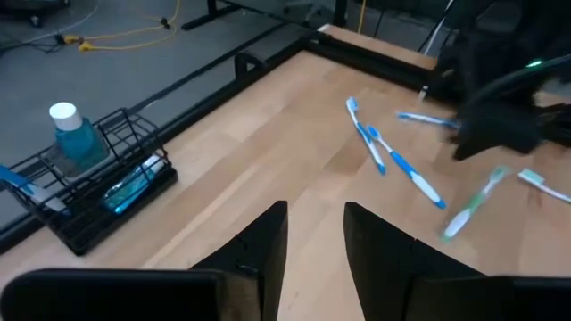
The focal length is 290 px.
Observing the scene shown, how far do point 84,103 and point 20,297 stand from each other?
235.2 cm

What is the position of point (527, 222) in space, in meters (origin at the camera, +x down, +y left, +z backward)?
(0.084, -0.340, -0.405)

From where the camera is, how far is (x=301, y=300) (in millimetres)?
324

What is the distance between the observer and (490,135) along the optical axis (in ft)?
0.912

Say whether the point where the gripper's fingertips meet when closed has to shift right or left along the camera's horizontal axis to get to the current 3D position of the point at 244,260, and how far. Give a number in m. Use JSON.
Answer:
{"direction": "left", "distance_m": 0.019}

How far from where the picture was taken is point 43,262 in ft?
1.121

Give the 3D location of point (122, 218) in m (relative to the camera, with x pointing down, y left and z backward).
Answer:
(0.072, 0.217, -0.376)

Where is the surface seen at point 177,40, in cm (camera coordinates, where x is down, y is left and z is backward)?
(-111.1, 99.6, -259.5)

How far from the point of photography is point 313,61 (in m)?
0.690

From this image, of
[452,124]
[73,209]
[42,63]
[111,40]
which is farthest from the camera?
[111,40]

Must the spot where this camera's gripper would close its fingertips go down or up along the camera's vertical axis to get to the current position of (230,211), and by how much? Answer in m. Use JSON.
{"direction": "down", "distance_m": 0.048}

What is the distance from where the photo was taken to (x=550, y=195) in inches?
17.31

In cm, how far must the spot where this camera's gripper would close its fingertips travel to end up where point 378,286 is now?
4.0

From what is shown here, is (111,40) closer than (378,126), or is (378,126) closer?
(378,126)

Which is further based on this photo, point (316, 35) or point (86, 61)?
point (86, 61)

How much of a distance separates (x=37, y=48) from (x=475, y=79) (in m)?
3.195

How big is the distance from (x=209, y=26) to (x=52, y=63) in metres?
1.351

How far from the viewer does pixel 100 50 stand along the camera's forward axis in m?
2.415

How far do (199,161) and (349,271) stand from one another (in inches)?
10.90

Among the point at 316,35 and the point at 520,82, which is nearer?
the point at 520,82

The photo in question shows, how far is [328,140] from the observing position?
1.660 ft

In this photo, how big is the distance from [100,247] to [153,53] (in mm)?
2483

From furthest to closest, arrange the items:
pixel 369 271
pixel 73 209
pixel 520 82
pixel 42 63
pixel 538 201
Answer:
pixel 42 63
pixel 538 201
pixel 73 209
pixel 520 82
pixel 369 271

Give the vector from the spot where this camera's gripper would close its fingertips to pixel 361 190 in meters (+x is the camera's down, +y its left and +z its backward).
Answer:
(0.021, -0.100, -0.324)

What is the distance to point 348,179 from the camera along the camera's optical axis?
44.7 cm

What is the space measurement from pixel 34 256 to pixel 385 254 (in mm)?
441

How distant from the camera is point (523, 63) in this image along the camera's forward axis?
28.2 centimetres
